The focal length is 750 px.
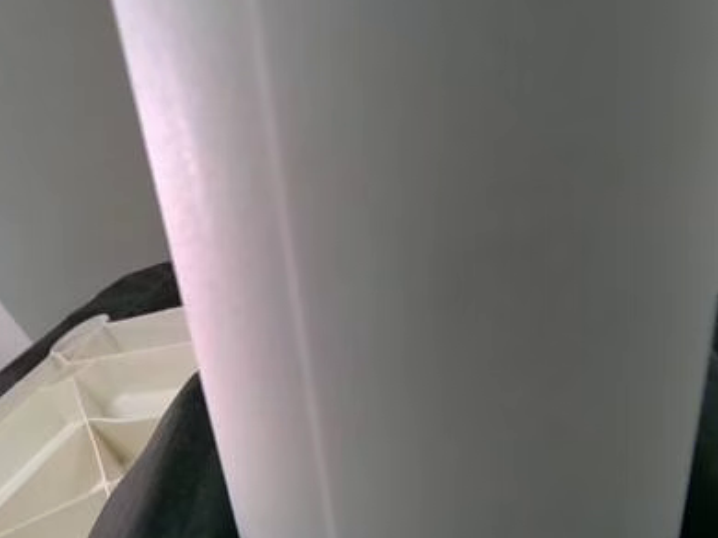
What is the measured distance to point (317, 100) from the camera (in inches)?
1.92

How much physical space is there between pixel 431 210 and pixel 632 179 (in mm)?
14

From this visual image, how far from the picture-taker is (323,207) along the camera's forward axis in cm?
5.2

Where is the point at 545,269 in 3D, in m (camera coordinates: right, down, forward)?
(0.014, 0.000, 0.054)

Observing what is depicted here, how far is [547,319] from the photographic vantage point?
5.5 cm

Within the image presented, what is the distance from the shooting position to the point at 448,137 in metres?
0.049

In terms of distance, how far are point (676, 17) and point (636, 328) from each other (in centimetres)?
2.2

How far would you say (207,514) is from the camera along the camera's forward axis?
5.9cm

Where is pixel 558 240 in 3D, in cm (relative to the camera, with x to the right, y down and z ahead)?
(1.4, -0.2, 5.3)

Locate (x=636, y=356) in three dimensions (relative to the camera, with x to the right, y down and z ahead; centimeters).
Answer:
(2.1, 0.7, 5.7)

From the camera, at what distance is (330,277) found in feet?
0.177

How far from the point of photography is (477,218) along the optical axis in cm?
5.2

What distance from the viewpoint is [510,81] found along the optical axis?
48mm

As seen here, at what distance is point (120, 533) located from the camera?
0.193ft

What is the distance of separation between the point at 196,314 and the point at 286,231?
0.45 inches

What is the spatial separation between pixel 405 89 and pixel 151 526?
0.039m
